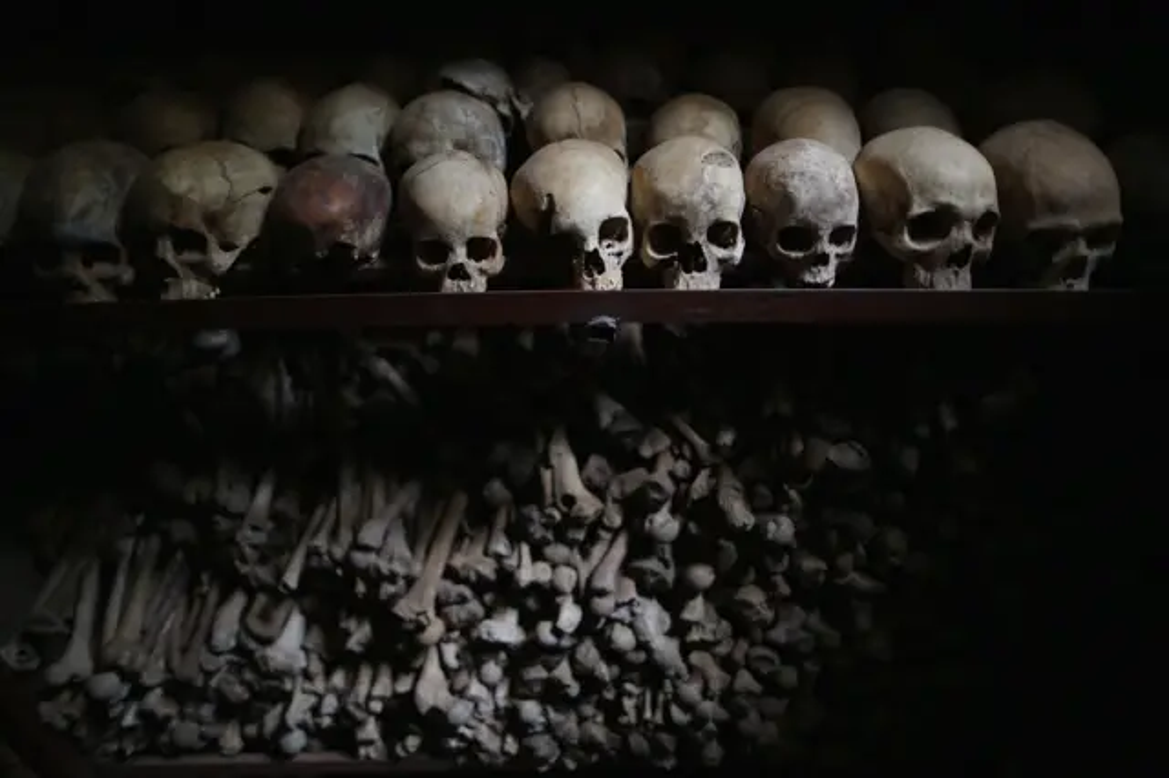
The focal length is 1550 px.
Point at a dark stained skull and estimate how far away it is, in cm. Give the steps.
Location: (327, 218)
Edge pixels: (267, 267), (380, 170)
Size in the image = sqrt((380 - 267)^2 + (267 - 170)^2) = 149 px
Real size ≈ 15.5 cm
Distance from the camera = focal length * real size / size in the image = 1550 * 15.5 / 149 = 161.2 cm
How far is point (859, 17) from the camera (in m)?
1.846
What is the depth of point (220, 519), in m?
1.796
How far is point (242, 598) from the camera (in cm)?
184.0
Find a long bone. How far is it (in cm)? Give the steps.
Location: (431, 574)
Edge pixels: (421, 641), (457, 492)
Size in the image = sqrt((457 - 421)^2 + (641 - 492)^2) = 153 px
Real size ≈ 17.7 cm
Distance from the camera = focal length * real size / size in the image = 1550 * 17.7 / 153 = 179.3 cm
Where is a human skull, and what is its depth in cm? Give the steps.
Location: (1053, 205)
Edge pixels: (1040, 121), (1065, 287)
Size in the image = sqrt((1065 - 1040)^2 + (287 - 121)^2) = 168 px
Real size ≈ 17.5 cm
Distance from the camera = focal length * real size / size in the image = 1550 * 17.5 / 168 = 161.5 cm
